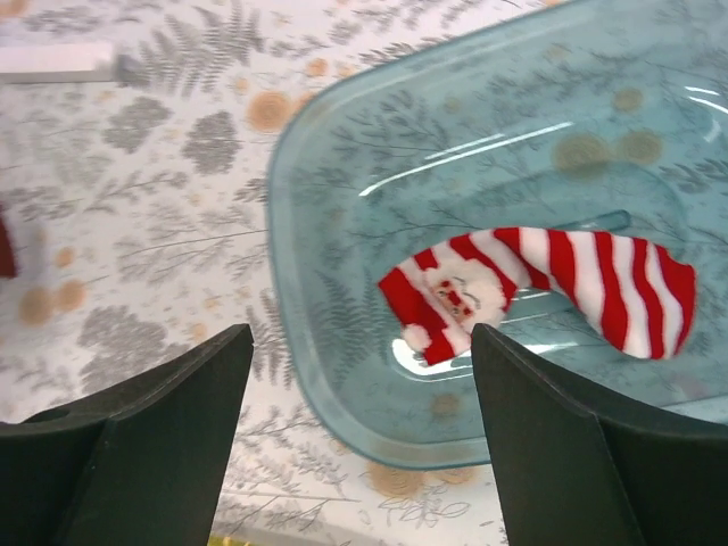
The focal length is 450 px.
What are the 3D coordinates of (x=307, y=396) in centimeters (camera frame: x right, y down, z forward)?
(-3.4, 7.0, 26.4)

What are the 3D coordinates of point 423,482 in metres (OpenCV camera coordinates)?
(0.042, 0.146, 0.317)

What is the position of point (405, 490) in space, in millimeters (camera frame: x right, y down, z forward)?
(29, 153, 319)

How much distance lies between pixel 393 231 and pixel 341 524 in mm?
223

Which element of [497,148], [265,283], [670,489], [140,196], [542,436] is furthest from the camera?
[140,196]

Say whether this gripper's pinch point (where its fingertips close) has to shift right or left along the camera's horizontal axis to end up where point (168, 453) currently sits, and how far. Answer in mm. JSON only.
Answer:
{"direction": "left", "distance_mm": 37}

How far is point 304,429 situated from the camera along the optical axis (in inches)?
13.48

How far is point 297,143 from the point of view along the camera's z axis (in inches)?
11.80

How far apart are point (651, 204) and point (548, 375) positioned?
0.279 meters

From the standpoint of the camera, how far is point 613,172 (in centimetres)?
32.2

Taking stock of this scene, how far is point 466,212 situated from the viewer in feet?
1.123

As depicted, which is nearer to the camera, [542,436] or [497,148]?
[542,436]

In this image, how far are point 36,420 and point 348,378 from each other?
0.275 metres

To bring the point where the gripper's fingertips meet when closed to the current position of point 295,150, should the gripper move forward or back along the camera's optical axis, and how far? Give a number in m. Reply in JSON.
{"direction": "forward", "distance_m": 0.150}

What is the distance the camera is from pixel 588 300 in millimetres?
264

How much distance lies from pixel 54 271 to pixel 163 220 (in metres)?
0.124

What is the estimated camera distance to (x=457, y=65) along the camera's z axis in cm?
36.1

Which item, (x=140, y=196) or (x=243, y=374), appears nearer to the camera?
(x=243, y=374)

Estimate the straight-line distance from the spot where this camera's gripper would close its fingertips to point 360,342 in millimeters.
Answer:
197

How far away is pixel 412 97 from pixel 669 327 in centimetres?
25.1

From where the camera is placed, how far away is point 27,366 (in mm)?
410

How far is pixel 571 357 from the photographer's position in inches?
12.13

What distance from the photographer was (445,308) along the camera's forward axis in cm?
31.7

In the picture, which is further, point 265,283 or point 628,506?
point 265,283

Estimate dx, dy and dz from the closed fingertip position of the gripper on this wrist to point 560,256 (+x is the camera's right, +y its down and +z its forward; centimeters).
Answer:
(12.0, -3.2, 12.2)

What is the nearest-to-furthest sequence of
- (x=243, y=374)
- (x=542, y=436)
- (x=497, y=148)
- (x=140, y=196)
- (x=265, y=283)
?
1. (x=542, y=436)
2. (x=243, y=374)
3. (x=497, y=148)
4. (x=265, y=283)
5. (x=140, y=196)

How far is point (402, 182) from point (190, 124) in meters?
0.211
